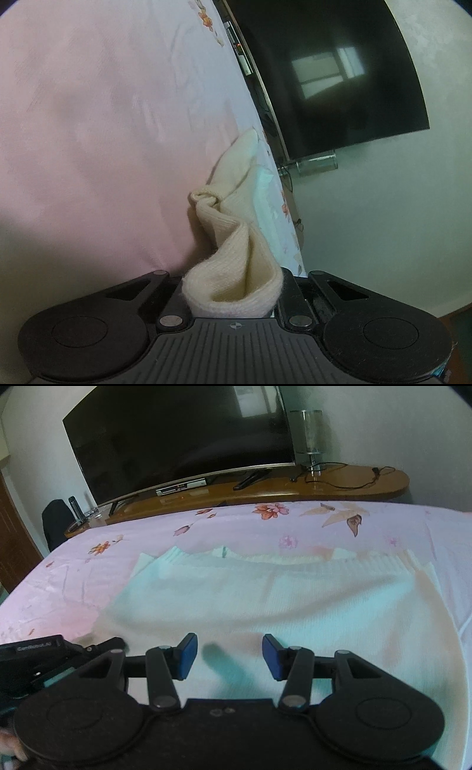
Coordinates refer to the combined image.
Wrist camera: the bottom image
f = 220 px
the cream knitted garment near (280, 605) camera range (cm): 20.9
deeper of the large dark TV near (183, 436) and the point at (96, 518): point at (96, 518)
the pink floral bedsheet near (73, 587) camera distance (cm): 35.2
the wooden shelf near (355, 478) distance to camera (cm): 65.0
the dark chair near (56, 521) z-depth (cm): 162.1
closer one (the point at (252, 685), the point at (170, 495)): point at (252, 685)
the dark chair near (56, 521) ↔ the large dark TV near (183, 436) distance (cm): 181.0
